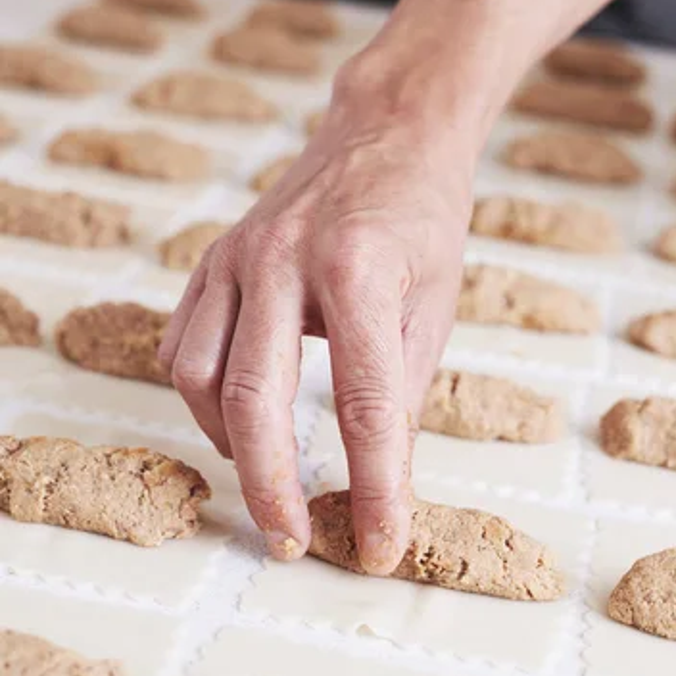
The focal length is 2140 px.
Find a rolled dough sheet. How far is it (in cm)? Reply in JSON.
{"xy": [433, 603], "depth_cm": 71.5}
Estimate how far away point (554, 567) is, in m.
0.732
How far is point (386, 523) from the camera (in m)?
0.700
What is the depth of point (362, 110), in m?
0.805
